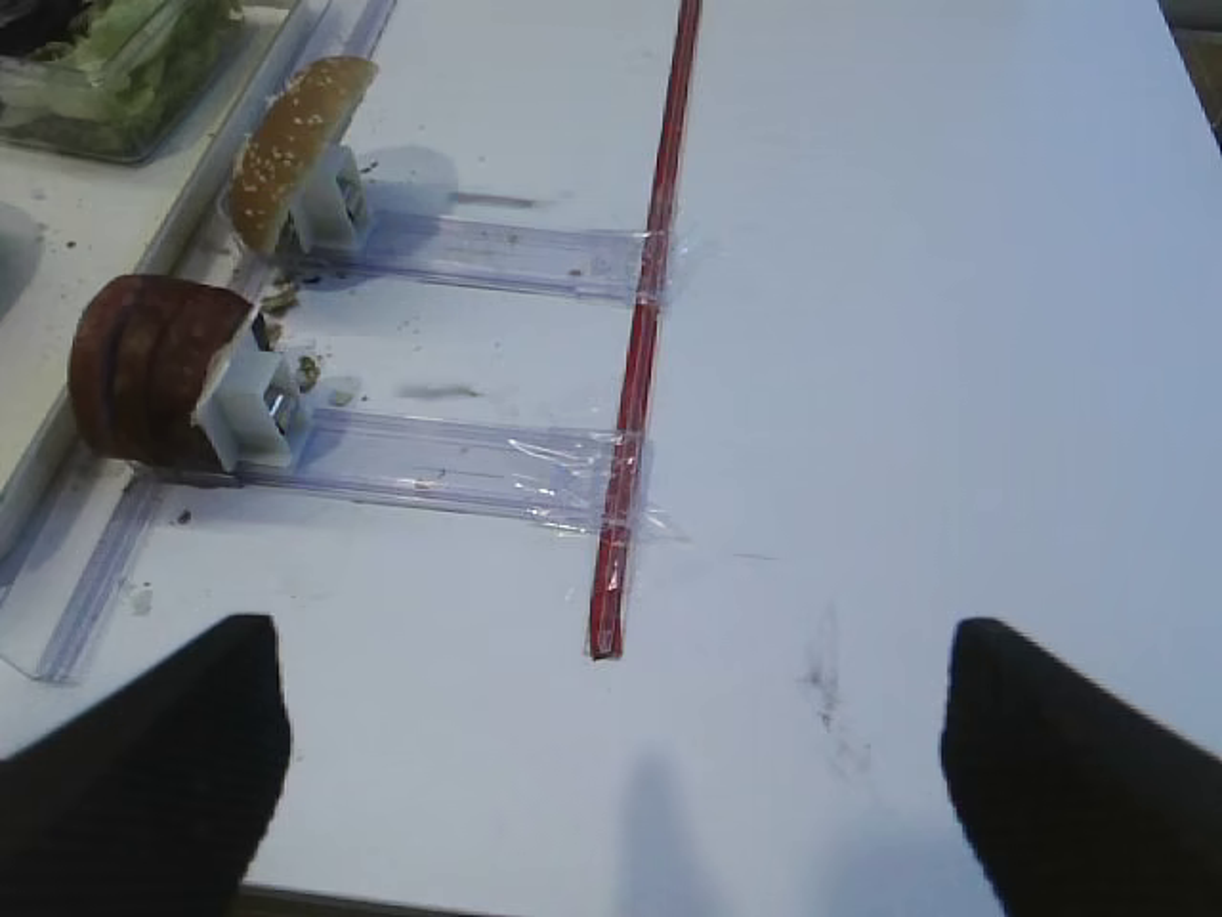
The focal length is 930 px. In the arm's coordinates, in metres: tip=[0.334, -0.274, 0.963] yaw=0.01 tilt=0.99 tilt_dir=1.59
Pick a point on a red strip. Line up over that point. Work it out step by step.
Red strip: at (640, 344)
Spot straight below the gripper: (622, 903)
Error right in the image ≈ 0.008 m
Error up in the image ≈ 0.201 m
Image right, in the arm's axes = (cos(yaw), sin(yaw)) = (cos(0.01), sin(0.01)) = (1.000, 0.010)
Image up, in the arm's axes = (-sin(yaw), cos(yaw)) = (-0.010, 1.000)
Move = error right × image right + error up × image up = 0.008 × (1.000, 0.010) + 0.201 × (-0.010, 1.000) = (0.006, 0.201) m
New position = tip + move = (0.334, -0.274) + (0.006, 0.201) = (0.340, -0.073) m
Distance to move = √(0.006² + 0.201²) = 0.201 m
Lined up already (within 0.02 m)? 0.201 ≥ 0.02, so no
